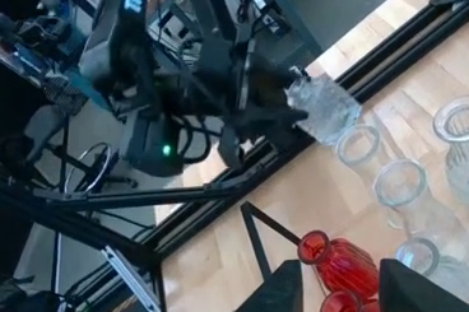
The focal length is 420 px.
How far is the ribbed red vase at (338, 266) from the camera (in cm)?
46.1
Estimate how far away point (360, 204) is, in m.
0.60
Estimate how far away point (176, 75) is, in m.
0.48
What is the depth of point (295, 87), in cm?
50.8
